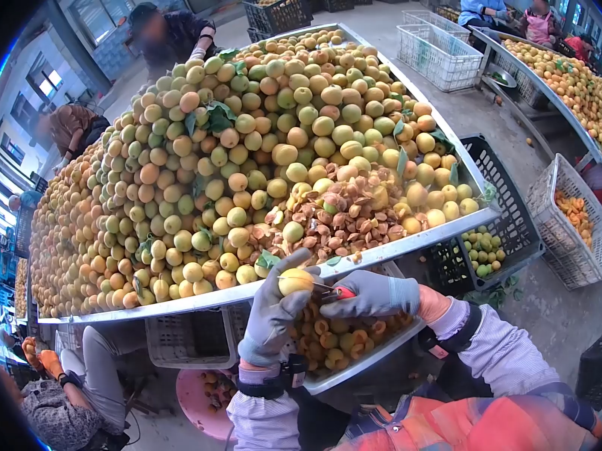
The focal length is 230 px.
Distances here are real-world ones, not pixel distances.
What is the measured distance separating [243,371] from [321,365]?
353 mm

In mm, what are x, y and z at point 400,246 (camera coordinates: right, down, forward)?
(160, 34, 349)

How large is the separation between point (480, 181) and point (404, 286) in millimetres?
293

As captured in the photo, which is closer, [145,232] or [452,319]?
[452,319]

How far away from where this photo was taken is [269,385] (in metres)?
0.25

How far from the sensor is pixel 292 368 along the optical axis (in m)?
0.29

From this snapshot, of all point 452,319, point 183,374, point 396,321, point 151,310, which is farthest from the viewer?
point 183,374

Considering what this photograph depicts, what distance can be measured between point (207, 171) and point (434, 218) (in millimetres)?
441

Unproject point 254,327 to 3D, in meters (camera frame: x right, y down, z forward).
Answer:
(-0.058, 0.124, 0.262)

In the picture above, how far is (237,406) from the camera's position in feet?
0.79

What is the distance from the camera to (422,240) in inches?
13.53

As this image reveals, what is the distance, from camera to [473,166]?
1.217ft

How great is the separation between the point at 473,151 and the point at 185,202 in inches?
36.53

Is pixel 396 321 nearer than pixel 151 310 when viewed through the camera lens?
No

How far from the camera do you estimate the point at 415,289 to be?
262mm

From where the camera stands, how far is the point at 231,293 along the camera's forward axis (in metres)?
0.39

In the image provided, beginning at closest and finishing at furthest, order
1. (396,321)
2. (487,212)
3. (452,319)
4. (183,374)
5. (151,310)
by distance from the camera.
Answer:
(452,319)
(487,212)
(151,310)
(396,321)
(183,374)

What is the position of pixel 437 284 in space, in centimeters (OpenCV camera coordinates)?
(48.4, 21.3, 70.2)

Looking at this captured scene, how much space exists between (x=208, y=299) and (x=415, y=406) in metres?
0.43

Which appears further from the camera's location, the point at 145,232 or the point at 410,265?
the point at 410,265

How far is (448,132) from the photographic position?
41.4cm

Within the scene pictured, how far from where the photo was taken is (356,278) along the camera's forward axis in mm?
298

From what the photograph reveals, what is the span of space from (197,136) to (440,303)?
1.642 ft
